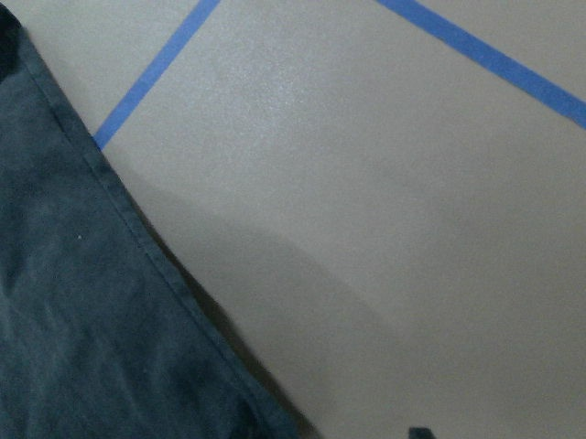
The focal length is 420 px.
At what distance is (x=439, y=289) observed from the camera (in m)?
0.178

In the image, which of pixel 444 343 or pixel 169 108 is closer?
pixel 444 343

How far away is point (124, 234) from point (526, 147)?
18.4cm

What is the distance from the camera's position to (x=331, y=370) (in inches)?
7.20

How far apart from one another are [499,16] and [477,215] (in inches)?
3.60

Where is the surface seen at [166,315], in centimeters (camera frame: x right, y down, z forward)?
(-5.6, 4.3, 18.6)

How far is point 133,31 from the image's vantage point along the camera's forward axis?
23.4 cm

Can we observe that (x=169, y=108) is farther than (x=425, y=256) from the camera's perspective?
Yes

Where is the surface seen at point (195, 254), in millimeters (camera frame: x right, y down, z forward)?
(-48, 18, 205)

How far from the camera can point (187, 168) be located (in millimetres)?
213

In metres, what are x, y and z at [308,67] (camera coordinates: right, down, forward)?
(0.007, -0.074, 0.207)

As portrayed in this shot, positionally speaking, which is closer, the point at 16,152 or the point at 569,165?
the point at 569,165

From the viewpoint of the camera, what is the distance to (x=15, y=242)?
0.662ft

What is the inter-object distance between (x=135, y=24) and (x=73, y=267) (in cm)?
13.7

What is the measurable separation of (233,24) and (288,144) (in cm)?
7.4

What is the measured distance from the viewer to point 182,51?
0.225m

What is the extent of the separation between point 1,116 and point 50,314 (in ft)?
0.372

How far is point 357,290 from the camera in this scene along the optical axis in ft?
0.609

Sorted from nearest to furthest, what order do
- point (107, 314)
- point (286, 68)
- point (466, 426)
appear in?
point (466, 426) → point (107, 314) → point (286, 68)

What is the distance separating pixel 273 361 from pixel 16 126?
181 mm

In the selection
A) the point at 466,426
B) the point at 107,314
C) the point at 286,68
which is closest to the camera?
the point at 466,426

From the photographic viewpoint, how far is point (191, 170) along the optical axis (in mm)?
213

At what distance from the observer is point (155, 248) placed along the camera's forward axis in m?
0.191
